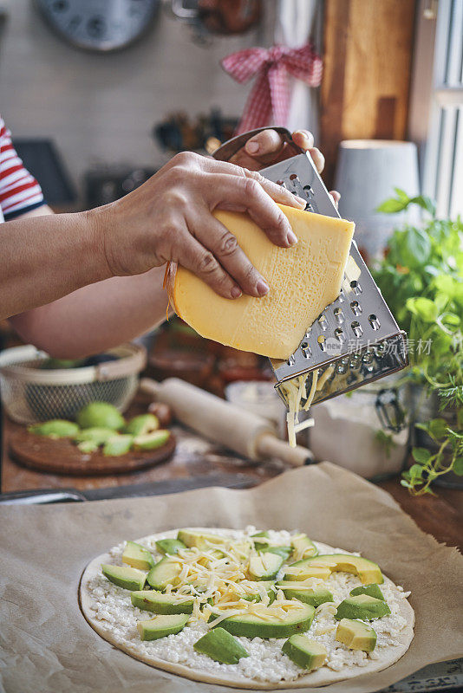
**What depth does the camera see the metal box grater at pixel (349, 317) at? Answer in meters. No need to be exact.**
0.92 m

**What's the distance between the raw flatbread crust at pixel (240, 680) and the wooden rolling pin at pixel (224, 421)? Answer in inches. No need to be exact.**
22 in

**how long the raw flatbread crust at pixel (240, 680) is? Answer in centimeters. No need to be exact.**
27 cm

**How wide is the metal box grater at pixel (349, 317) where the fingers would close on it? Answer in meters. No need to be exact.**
0.11 m

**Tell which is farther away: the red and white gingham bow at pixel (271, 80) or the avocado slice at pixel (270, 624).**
The red and white gingham bow

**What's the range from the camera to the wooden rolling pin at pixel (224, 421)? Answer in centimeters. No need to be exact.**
144 cm

